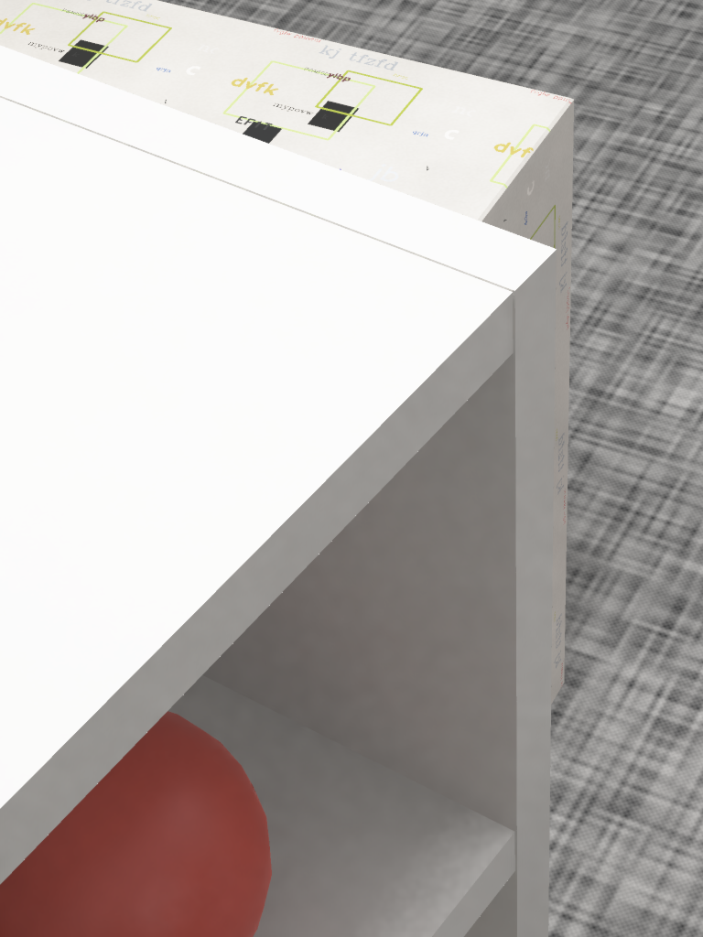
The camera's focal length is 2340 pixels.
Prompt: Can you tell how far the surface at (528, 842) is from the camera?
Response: ~52.2 centimetres

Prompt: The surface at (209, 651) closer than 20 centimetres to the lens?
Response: no

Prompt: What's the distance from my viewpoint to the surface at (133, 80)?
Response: ~62.6 centimetres

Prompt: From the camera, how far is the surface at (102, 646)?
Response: ~35.3 centimetres

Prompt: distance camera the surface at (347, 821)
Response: ~51.8 centimetres

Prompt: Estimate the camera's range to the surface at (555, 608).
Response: ~72.9 centimetres

